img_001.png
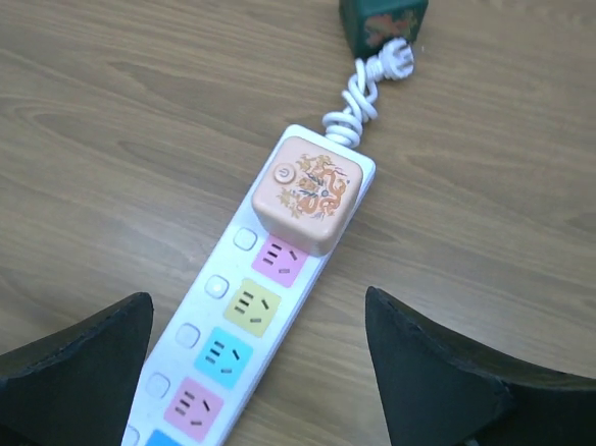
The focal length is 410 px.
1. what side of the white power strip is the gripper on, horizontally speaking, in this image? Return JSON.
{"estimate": "right"}
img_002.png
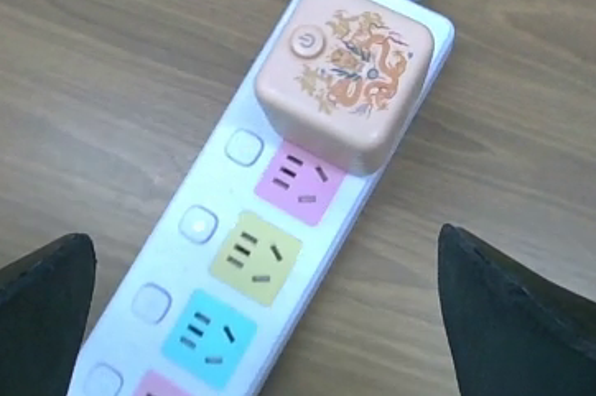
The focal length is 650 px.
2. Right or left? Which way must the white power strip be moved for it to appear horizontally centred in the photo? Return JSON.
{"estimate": "right"}
